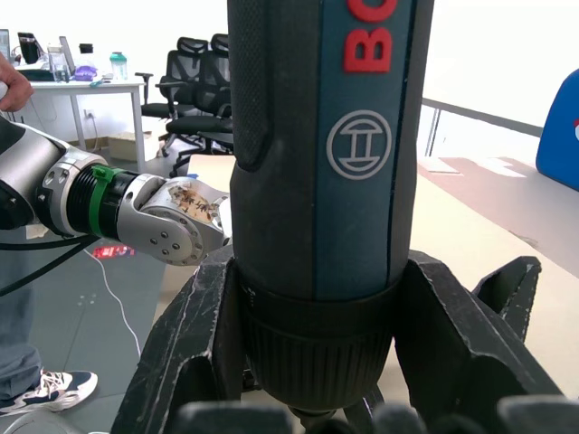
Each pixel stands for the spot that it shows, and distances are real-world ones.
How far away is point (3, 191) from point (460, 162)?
71.9 centimetres

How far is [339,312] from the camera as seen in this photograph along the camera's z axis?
69 mm

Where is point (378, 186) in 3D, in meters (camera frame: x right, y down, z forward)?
(0.016, -0.005, 0.063)

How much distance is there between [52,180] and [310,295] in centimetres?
25.4

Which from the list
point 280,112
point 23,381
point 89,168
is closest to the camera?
point 280,112

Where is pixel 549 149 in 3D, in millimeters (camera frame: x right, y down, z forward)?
(470, -117, 638)

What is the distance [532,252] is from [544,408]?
0.401 metres

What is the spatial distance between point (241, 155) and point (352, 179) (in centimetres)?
2.1

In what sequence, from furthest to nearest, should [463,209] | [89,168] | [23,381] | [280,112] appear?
[23,381]
[463,209]
[89,168]
[280,112]

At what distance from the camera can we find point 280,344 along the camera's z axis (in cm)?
7.5

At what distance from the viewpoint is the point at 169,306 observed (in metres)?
0.068

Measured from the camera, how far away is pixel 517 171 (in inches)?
26.62

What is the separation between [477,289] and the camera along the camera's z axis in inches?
4.62

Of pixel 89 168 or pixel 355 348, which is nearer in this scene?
pixel 355 348

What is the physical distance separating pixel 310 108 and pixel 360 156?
0.012 meters

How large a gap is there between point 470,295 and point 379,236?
0.021 metres

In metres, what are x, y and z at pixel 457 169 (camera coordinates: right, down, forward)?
(0.312, -0.083, 0.661)

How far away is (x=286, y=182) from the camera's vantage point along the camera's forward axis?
0.203 feet

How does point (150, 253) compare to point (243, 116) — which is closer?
point (243, 116)

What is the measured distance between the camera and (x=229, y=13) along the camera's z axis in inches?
2.42

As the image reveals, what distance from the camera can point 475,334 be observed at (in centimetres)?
5.9

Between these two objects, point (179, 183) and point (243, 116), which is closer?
point (243, 116)

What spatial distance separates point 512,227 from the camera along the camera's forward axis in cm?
43.9
